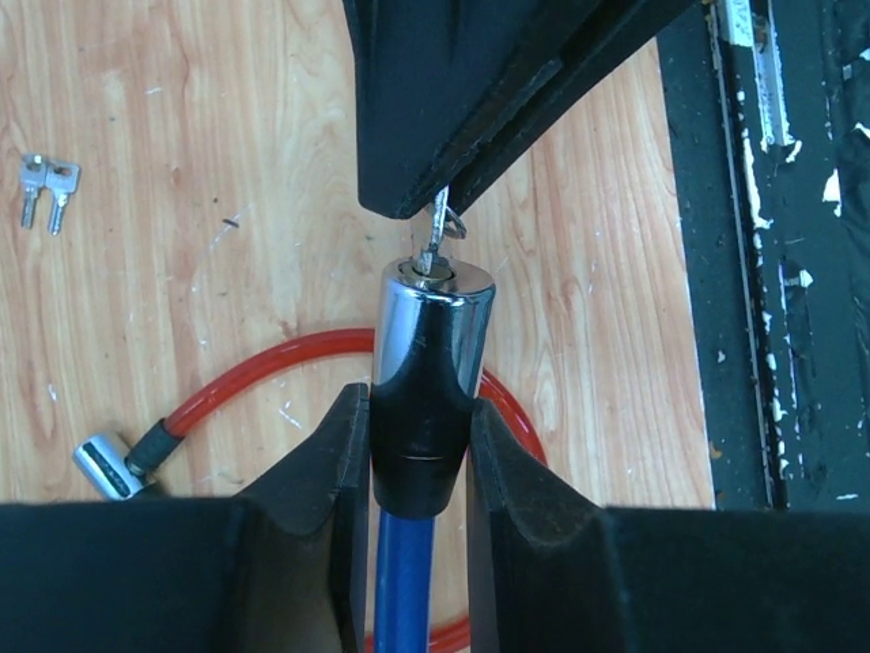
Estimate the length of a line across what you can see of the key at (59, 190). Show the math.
True size ≈ 4.2 cm
Endpoints: (51, 234), (65, 162)
Size in the image = √((65 − 51)² + (234 − 162)²) = 73 px
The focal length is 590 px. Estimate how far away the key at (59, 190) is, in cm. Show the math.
Distance = focal length × true size ÷ size in the image = 590 × 4.2 ÷ 73 = 33.9 cm
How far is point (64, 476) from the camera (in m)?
0.33
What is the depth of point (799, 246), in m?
0.28
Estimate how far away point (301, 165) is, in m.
0.31
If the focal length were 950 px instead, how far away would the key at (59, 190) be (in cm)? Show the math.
Distance = focal length × true size ÷ size in the image = 950 × 4.2 ÷ 73 = 54.7 cm
